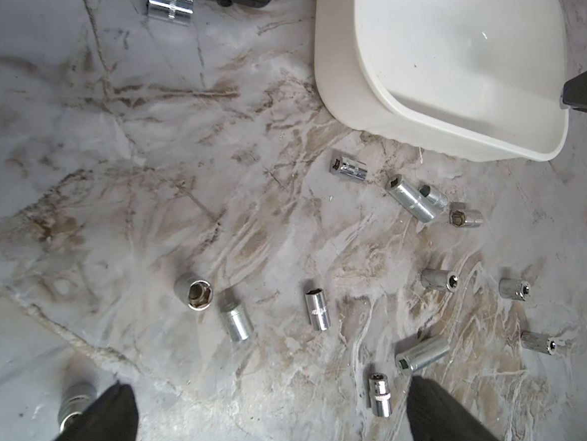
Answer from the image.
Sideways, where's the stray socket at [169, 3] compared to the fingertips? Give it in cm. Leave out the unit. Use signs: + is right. -6.1
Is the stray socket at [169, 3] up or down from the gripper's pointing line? up
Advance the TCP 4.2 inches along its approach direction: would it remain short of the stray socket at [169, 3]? Yes
